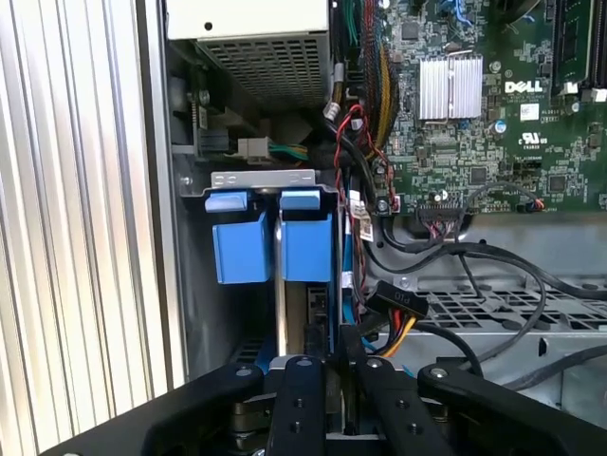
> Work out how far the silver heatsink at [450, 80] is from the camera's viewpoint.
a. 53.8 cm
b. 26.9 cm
b
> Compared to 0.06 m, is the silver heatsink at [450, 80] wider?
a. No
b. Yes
a
